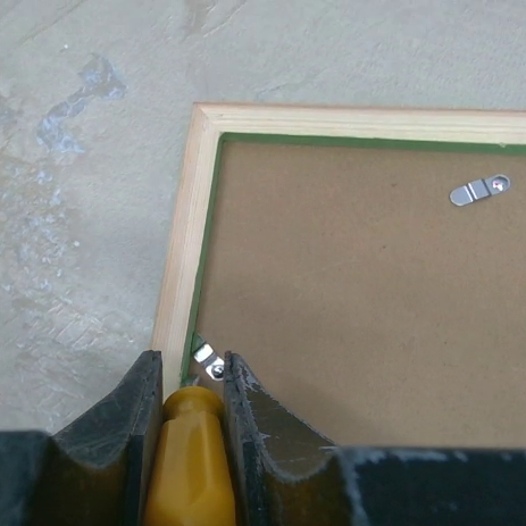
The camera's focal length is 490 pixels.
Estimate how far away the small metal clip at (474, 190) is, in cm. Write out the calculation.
Actual span ≈ 2.6 cm
Edges: (450, 199), (509, 179)
Apparent span = √((509 - 450)² + (199 - 179)²) = 62 px
Distance = focal length · actual span / apparent span = 490 · 2.6 / 62 = 20.5 cm
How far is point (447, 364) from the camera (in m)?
0.19
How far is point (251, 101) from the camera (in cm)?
23.7
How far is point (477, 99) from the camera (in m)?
0.22
